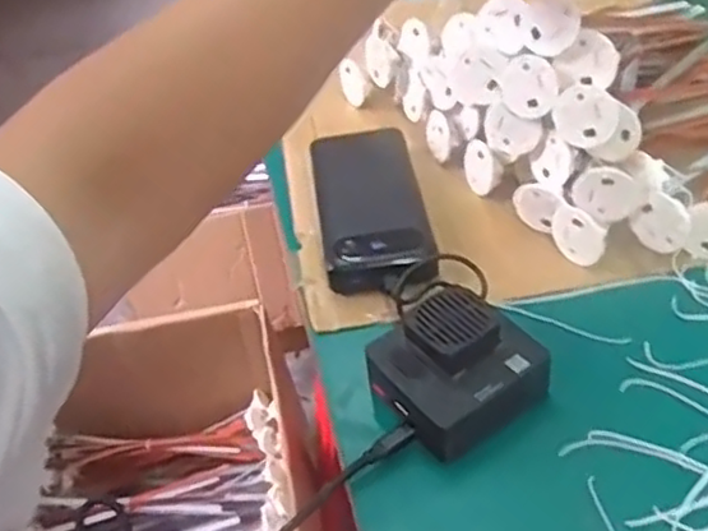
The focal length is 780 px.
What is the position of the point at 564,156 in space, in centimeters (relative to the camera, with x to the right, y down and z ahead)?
(13.6, -7.1, 51.4)

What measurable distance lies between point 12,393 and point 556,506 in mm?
260

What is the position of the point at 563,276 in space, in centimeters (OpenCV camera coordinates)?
(13.2, 0.7, 50.0)

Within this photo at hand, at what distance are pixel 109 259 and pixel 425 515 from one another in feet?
0.686

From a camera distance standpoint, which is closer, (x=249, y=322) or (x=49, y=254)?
(x=49, y=254)

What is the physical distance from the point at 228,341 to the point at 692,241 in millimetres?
755

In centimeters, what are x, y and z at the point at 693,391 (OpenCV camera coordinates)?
(18.0, 6.7, 42.4)

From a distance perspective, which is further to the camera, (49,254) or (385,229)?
(385,229)

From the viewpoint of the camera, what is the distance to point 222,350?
1.137m

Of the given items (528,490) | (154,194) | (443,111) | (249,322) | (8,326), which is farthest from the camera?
(249,322)

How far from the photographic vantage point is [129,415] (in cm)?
118.2

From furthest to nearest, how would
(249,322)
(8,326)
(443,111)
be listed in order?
(249,322) → (443,111) → (8,326)

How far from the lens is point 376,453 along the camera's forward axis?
16.18 inches

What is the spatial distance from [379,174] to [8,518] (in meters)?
0.353

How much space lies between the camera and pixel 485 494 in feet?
1.305

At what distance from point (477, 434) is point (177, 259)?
857 millimetres

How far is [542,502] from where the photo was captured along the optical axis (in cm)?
38.8

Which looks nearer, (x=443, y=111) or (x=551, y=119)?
(x=551, y=119)

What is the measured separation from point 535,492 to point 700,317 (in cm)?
15.3

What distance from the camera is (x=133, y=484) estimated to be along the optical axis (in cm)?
120.1

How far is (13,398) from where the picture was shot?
0.820ft

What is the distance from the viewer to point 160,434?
119.6cm

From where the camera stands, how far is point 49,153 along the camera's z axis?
284 mm
